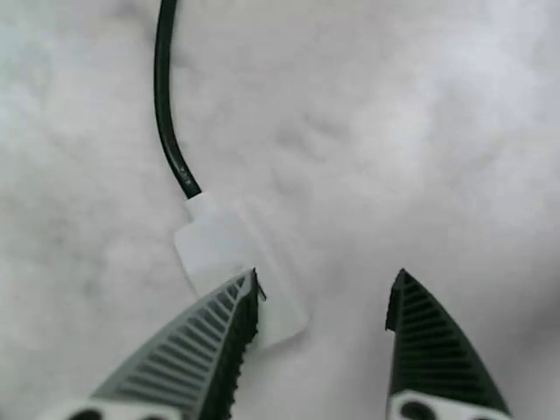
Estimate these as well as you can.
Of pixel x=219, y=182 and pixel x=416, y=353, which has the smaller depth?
pixel x=416, y=353

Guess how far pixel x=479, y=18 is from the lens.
5 in

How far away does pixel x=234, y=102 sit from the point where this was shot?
5 in

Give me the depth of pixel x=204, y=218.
6 in

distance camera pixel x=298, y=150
5 in

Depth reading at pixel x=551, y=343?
6 in

